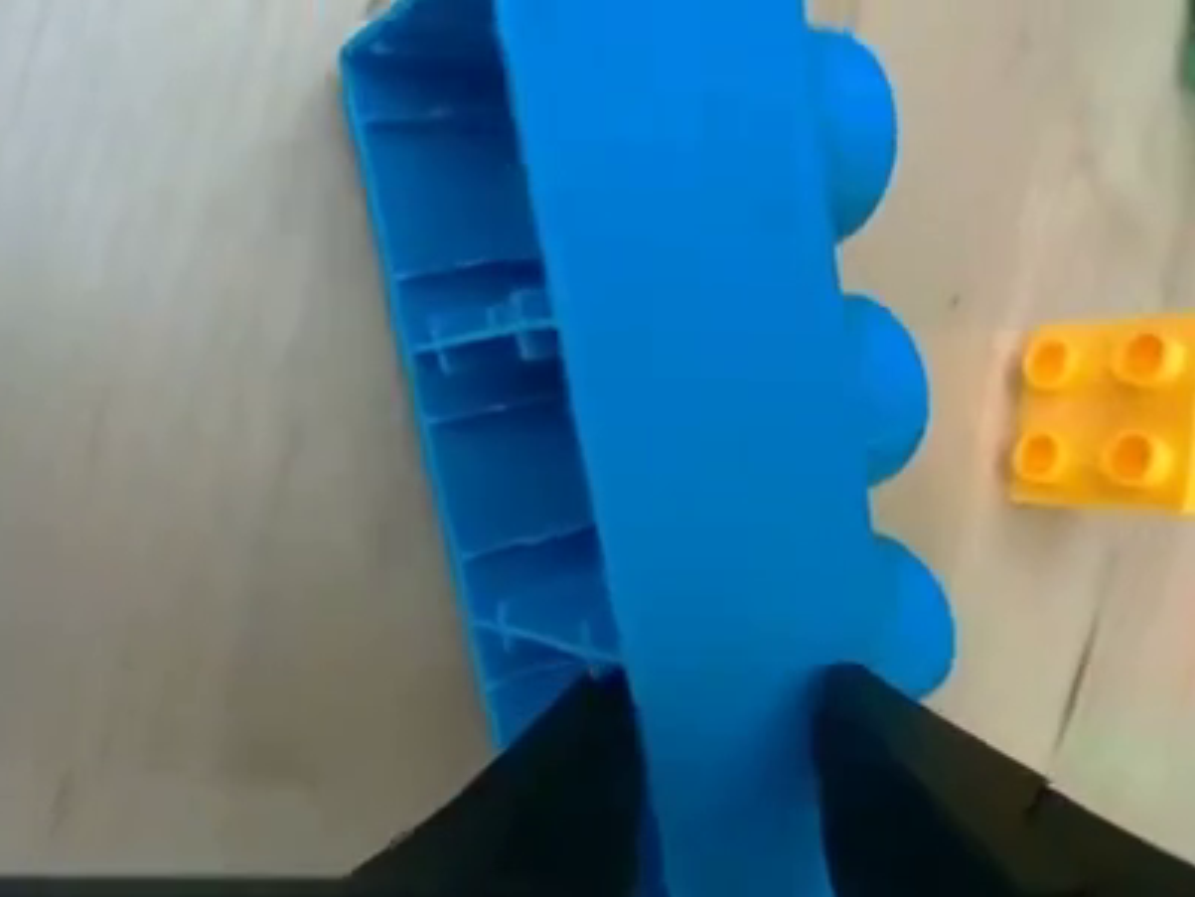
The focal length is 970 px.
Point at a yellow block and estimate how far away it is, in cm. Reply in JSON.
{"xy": [1145, 385], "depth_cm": 15.0}
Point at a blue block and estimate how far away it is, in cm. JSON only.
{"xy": [627, 150], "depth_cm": 8.1}
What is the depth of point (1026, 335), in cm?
16.2
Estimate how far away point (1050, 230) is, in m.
0.163
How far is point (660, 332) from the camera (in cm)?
8.5
